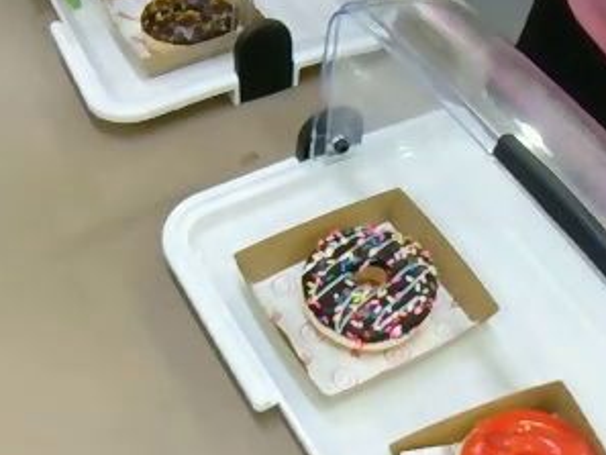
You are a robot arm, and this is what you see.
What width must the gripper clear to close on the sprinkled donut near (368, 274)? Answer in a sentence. The breadth of the sprinkled donut near (368, 274) is about 9.1 cm.
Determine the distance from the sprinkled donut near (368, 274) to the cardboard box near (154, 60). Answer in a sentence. The cardboard box near (154, 60) lies at a distance from the sprinkled donut near (368, 274) of about 31.0 cm.
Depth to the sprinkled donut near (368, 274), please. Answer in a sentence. From the viewpoint of this photo, the sprinkled donut near (368, 274) is 50.1 cm away.
